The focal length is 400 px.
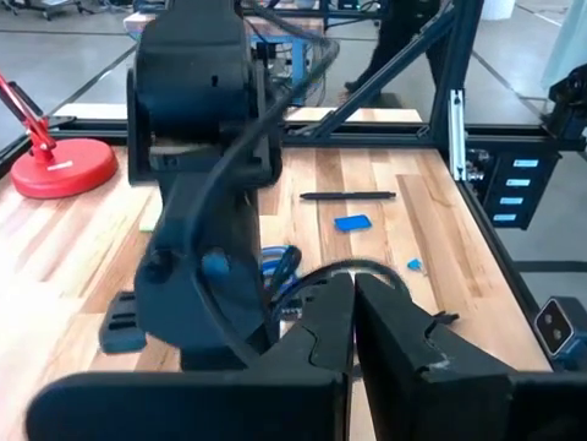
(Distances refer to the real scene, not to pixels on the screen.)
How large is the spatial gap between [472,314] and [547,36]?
5.39m

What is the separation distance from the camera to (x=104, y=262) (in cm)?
50.7

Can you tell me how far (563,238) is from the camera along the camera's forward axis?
1.76 m

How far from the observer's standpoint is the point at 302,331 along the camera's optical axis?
0.232 feet

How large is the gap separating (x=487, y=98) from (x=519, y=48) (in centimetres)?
155.2

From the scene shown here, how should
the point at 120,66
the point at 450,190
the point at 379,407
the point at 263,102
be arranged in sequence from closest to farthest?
the point at 379,407 → the point at 263,102 → the point at 450,190 → the point at 120,66

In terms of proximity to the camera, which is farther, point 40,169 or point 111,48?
point 111,48

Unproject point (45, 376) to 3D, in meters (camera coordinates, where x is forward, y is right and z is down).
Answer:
(0.388, -0.233, 0.147)

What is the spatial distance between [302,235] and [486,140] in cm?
41.7

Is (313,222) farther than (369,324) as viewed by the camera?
Yes

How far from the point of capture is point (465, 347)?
0.06m

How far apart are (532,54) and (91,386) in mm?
4897

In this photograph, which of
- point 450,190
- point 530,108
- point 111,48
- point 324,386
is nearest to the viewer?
point 324,386

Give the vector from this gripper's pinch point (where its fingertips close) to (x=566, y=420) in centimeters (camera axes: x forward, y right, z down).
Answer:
(-7.4, 0.6, -0.2)

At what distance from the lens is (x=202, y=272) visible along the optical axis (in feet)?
0.61

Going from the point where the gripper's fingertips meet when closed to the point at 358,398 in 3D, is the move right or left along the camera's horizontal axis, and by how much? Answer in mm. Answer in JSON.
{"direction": "right", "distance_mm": 41}

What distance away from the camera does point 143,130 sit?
0.21 metres

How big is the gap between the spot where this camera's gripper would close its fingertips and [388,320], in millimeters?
33

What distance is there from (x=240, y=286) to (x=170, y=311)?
34 millimetres

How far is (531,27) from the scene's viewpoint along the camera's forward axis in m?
4.74

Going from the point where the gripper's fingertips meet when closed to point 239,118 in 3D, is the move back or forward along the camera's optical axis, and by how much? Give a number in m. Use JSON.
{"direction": "forward", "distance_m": 0.090}

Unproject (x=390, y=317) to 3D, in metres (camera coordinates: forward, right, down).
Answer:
(0.076, 0.019, 0.019)

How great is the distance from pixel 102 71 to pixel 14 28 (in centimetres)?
214.1

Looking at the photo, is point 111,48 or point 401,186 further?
point 111,48

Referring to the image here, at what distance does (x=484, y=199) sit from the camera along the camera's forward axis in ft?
2.52

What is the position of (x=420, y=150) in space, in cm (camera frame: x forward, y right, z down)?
(72.0, 23.5, -13.0)

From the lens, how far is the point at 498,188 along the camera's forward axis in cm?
75.0
